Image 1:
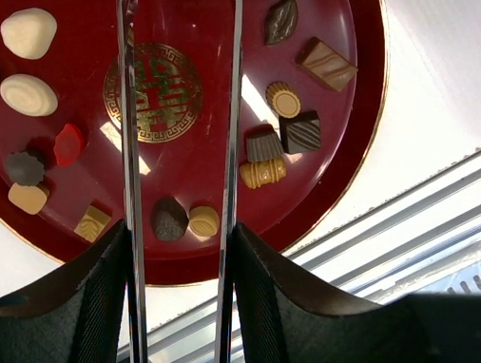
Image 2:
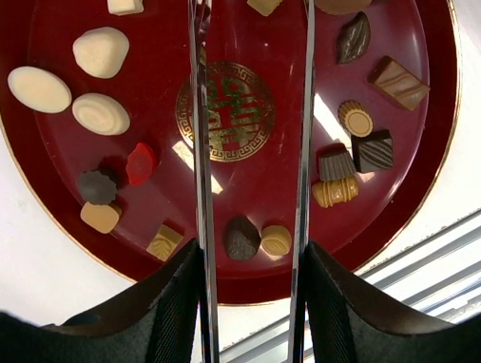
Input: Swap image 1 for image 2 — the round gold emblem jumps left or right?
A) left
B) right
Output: B) right
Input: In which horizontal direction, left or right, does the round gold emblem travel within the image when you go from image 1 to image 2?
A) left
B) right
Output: B) right
